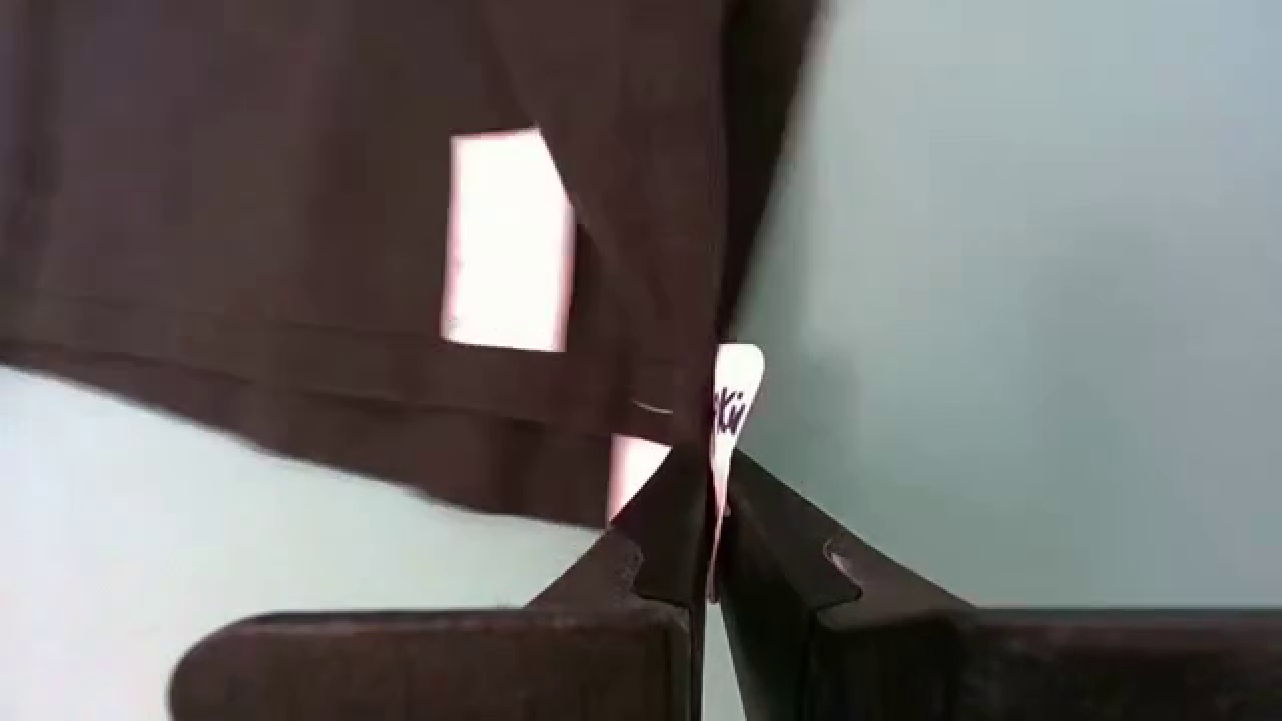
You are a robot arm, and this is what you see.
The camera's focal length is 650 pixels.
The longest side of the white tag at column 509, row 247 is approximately 1.9 inches.
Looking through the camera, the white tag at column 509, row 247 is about 5.7 inches away.
